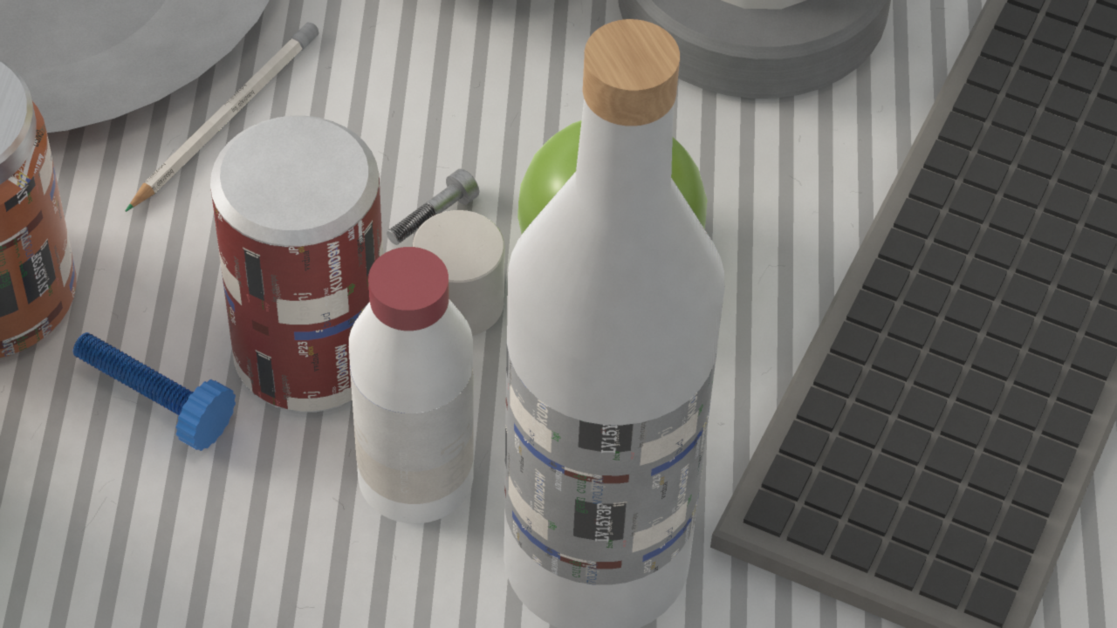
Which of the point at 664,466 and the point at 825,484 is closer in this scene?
the point at 664,466

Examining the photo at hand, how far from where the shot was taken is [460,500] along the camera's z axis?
105.3cm

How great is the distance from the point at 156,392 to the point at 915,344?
321mm

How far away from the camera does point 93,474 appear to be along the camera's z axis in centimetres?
106.0

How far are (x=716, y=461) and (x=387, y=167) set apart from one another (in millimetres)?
213

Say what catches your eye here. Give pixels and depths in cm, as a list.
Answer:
- bolt (452,194): 114.0 cm

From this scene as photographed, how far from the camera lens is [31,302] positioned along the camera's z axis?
3.515 ft

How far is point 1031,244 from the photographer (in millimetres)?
1123

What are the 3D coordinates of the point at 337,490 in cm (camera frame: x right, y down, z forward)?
(-9.1, 7.3, 105.9)

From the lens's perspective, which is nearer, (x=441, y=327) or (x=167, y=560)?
(x=441, y=327)

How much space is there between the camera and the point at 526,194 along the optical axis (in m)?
1.087

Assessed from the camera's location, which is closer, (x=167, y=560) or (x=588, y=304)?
(x=588, y=304)

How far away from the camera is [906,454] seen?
105.6 cm

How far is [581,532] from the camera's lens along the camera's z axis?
0.960 meters

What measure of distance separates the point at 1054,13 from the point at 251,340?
422 millimetres

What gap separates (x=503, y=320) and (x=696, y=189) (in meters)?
0.103

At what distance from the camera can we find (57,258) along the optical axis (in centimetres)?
107.3

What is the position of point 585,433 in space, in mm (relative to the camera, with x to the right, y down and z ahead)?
(10, 42, 906)
